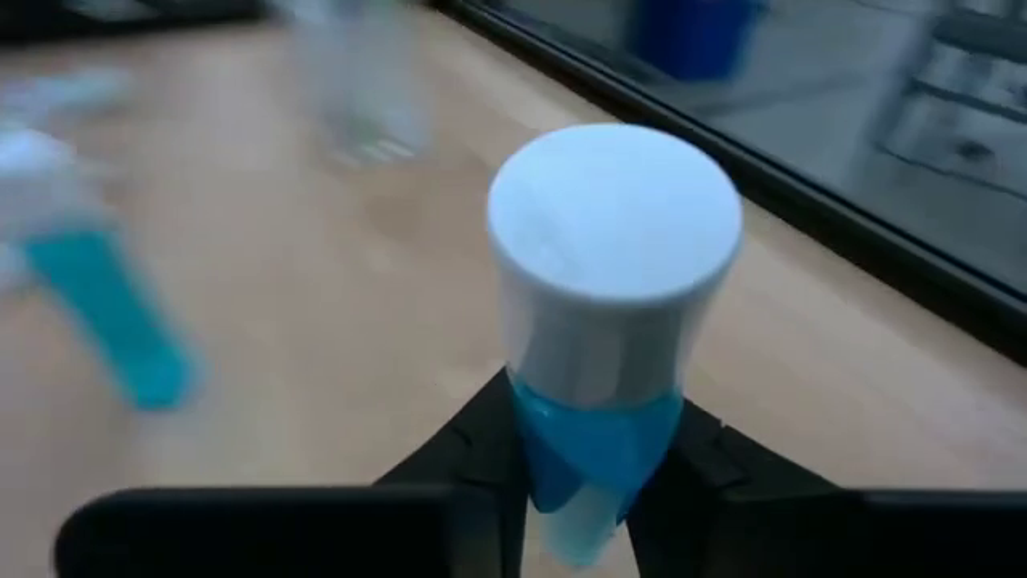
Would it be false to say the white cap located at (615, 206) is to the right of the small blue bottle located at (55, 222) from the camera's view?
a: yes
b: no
b
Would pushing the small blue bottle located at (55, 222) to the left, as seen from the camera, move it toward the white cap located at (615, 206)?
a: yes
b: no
b
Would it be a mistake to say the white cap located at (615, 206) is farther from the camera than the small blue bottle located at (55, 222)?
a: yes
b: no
a
